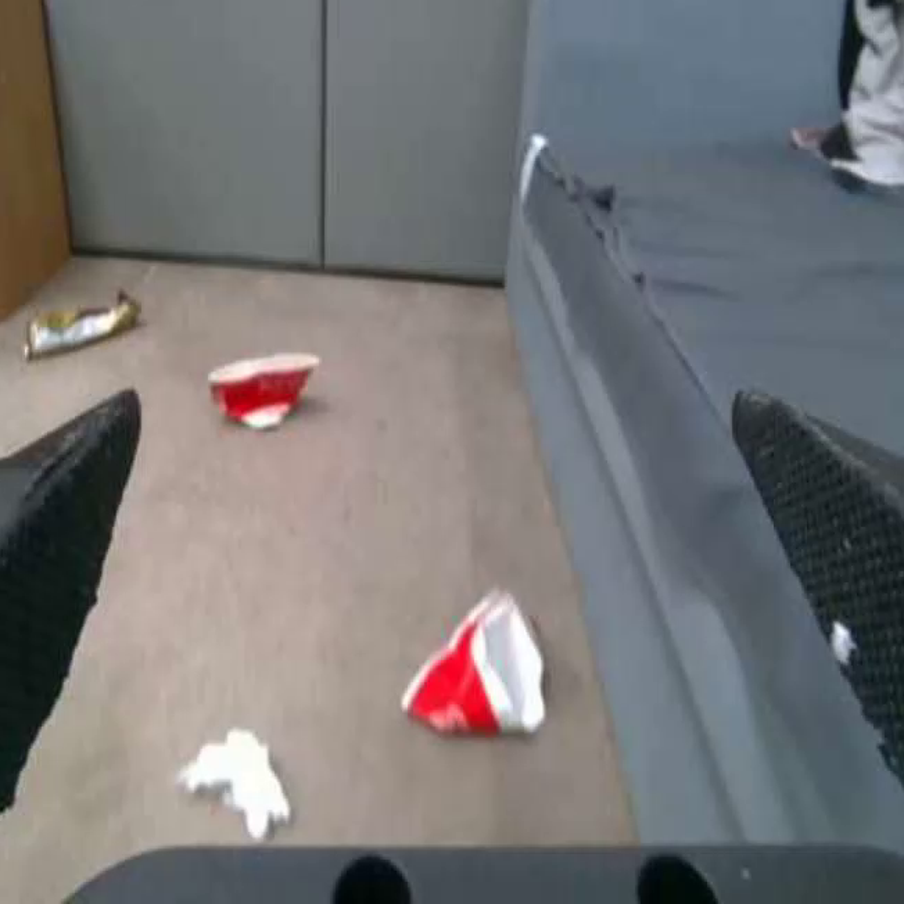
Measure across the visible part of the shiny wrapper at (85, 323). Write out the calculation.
Actual size ~ 19.5 cm
Edge pixels: (27, 340), (139, 309)
Apparent size = sqrt((139 - 27)**2 + (340 - 309)**2) = 116 px
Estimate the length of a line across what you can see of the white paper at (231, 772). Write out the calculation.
Actual size ~ 9.0 cm
Edge pixels: (202, 747), (286, 821)
Apparent size = sqrt((286 - 202)**2 + (821 - 747)**2) = 112 px
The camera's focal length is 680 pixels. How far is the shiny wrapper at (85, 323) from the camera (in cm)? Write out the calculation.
Depth = focal length * actual size / apparent size = 680 * 19.5 / 116 = 114.3 cm
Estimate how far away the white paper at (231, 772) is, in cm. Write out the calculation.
Depth = focal length * actual size / apparent size = 680 * 9.0 / 112 = 54.6 cm
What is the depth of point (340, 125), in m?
1.373
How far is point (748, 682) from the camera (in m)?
0.352
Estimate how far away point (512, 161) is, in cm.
137.4
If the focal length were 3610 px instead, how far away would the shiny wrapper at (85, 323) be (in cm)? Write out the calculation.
Depth = focal length * actual size / apparent size = 3610 * 19.5 / 116 = 606.9 cm
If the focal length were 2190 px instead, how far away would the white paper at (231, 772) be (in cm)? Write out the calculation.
Depth = focal length * actual size / apparent size = 2190 * 9.0 / 112 = 176.0 cm
